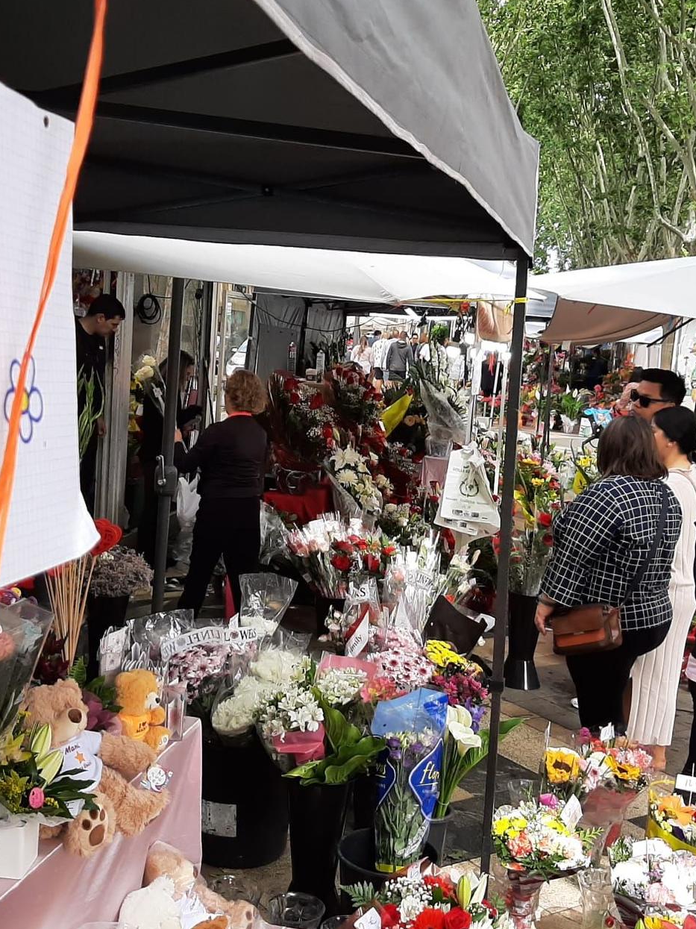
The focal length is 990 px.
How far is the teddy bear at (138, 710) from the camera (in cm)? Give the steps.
Edges: (142, 668), (155, 751)
Actual size ≈ 26.3 cm
Size in pixels = √((155 - 142)² + (751 - 668)²) = 84 px
Distance from the camera = focal length × actual size / size in pixels = 990 × 26.3 / 84 = 310.0 cm
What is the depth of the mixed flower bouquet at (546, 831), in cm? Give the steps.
Edges: (492, 833), (601, 833)
Actual size ≈ 34.2 cm
Size in pixels = 601 - 492 = 109 px
Distance from the camera = focal length × actual size / size in pixels = 990 × 34.2 / 109 = 310.6 cm
